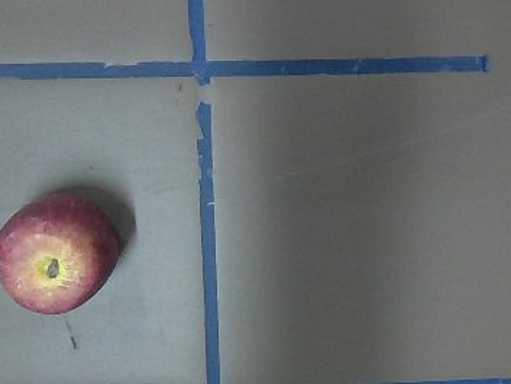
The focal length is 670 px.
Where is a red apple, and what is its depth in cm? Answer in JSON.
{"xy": [55, 251], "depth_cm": 41.1}
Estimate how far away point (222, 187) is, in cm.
46.6
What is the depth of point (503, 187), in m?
0.47
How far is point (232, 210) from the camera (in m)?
0.47
